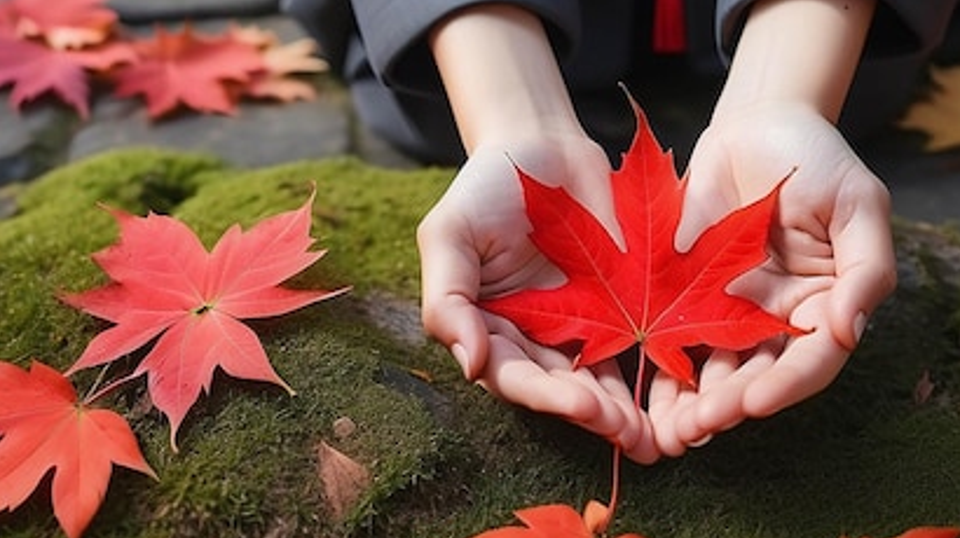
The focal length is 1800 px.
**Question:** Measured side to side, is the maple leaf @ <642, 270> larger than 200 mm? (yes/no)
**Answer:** no

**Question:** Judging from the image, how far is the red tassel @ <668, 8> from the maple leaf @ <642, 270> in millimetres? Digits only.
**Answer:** 317

